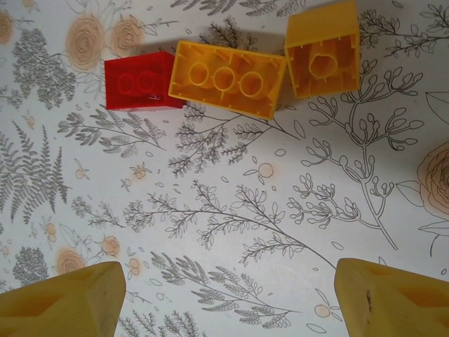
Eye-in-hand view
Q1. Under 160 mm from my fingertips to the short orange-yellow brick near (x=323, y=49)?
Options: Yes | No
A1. Yes

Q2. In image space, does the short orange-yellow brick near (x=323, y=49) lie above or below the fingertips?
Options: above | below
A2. above

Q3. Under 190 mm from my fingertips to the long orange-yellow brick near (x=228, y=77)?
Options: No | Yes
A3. Yes

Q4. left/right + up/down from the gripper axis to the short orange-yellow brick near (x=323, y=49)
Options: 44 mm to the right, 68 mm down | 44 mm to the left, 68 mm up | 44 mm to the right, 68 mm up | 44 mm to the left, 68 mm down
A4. 44 mm to the right, 68 mm up

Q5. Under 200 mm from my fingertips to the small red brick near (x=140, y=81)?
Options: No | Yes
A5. Yes

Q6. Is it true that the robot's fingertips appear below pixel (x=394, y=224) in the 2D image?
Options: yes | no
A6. yes

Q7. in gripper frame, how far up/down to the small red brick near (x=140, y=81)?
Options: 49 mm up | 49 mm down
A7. 49 mm up

